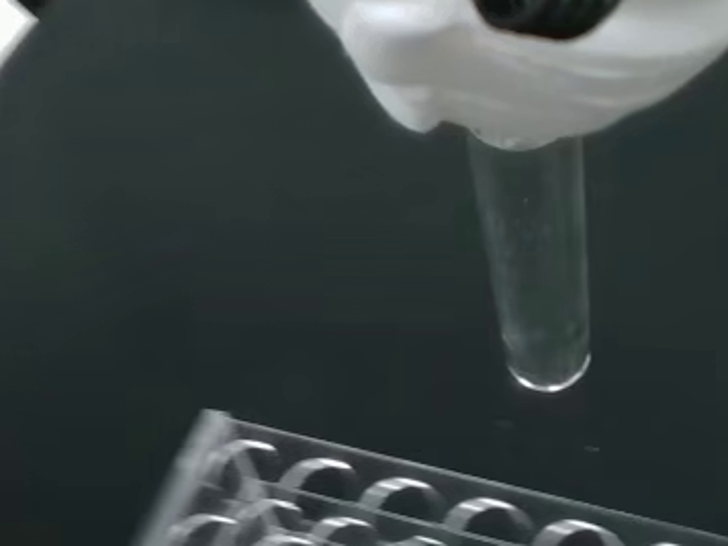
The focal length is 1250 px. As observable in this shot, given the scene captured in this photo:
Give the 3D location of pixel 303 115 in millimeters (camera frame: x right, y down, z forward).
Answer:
(-26, -68, 537)

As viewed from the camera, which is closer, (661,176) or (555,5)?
(555,5)

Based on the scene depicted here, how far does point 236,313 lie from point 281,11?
17.8 cm

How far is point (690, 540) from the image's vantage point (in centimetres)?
38.3

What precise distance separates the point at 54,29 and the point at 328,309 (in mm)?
239

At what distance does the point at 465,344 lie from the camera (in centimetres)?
44.9

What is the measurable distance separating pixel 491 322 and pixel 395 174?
0.084 m

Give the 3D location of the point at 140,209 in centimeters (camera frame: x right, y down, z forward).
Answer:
(-9.4, -2.7, 52.1)

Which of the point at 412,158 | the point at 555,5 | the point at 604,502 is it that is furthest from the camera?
the point at 412,158

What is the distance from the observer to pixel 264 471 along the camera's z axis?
1.290 ft

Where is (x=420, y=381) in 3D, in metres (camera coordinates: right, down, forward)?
(0.020, 0.039, 0.442)

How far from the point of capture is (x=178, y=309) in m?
0.482

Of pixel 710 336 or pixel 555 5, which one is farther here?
pixel 710 336

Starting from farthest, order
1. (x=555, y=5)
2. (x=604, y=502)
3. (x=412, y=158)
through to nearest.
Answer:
(x=412, y=158)
(x=604, y=502)
(x=555, y=5)

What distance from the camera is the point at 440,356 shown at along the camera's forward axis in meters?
0.447

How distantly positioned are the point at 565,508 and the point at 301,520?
83 millimetres

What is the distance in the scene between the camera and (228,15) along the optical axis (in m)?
0.594

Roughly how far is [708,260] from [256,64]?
22.4 centimetres

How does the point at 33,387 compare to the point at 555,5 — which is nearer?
the point at 555,5

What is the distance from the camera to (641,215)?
1.551 feet

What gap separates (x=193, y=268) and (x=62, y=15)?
0.196m

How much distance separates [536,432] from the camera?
0.422 m

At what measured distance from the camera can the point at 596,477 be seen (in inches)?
16.07
